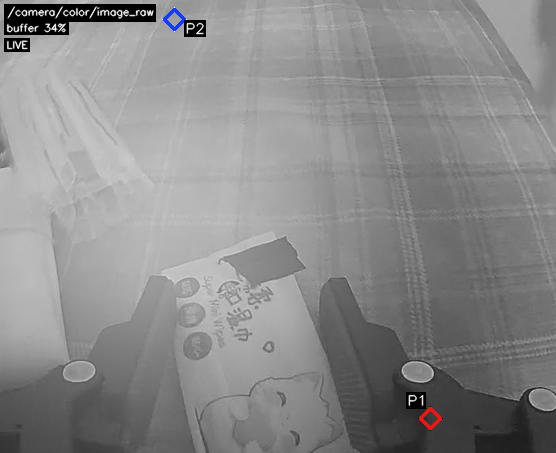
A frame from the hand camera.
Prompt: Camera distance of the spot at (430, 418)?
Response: 67 mm.

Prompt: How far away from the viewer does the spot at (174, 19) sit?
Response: 241 mm.

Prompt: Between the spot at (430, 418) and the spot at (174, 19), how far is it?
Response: 254 mm.

